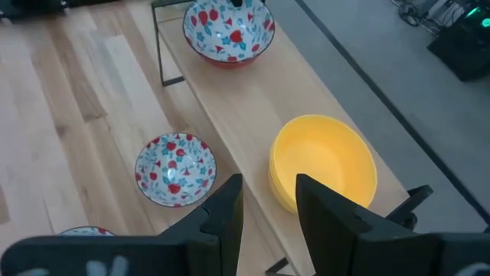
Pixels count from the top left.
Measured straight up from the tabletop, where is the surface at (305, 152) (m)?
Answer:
0.168
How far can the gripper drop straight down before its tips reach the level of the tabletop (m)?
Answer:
0.330
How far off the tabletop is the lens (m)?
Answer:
0.432
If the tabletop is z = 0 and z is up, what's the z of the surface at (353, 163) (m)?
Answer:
0.186
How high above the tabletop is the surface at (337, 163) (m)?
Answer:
0.170
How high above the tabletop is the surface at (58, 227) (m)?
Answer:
0.000
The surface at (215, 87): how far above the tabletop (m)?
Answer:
0.147
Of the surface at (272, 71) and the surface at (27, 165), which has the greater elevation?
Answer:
surface at (272, 71)
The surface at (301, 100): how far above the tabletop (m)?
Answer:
0.148
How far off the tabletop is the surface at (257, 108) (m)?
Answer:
0.148
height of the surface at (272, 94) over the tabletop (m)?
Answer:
0.148
